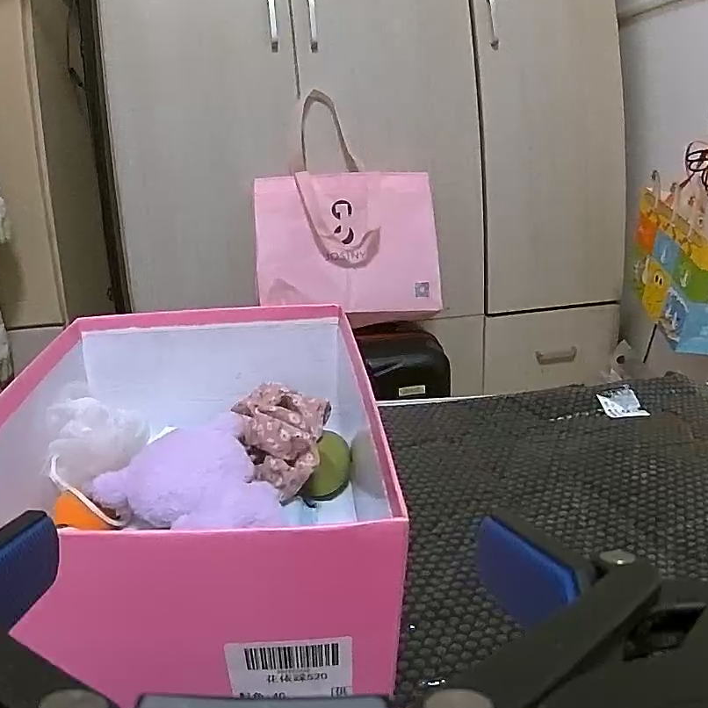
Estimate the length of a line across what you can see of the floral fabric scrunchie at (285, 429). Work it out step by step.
Real span ≈ 5.5 cm
Edges: (238, 427), (320, 456)
Apparent span = √((320 - 238)² + (456 - 427)²) = 87 px
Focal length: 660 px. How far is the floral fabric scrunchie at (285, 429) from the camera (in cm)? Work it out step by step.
Depth = focal length × real span / apparent span = 660 × 5.5 / 87 = 41.7 cm
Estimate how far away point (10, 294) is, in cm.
131.1
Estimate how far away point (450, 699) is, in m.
0.06
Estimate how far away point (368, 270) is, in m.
1.08
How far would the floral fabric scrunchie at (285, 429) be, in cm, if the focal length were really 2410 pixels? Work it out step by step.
Depth = focal length × real span / apparent span = 2410 × 5.5 / 87 = 152.4 cm
